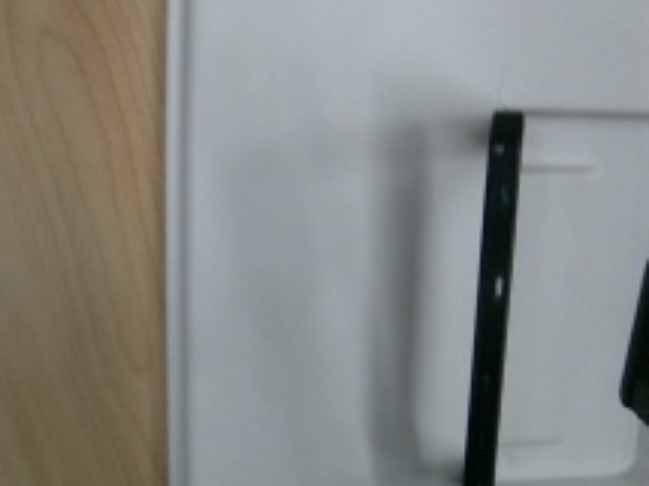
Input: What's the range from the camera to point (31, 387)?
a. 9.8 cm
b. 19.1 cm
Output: b
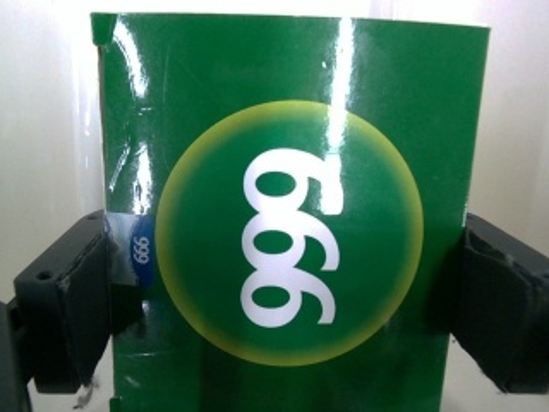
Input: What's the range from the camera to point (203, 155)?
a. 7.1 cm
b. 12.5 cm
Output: a
